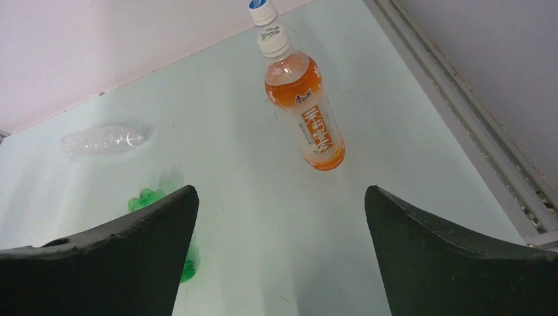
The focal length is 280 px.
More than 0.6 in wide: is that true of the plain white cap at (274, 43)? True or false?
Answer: True.
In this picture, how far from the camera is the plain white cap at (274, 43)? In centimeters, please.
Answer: Estimated at 26.8 cm.
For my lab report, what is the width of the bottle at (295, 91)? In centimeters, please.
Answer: It measures about 5.5 cm.
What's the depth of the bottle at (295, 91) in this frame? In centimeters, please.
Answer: The camera is 29.7 cm from the bottle at (295, 91).
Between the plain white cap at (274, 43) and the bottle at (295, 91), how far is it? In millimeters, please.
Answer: They're about 54 mm apart.
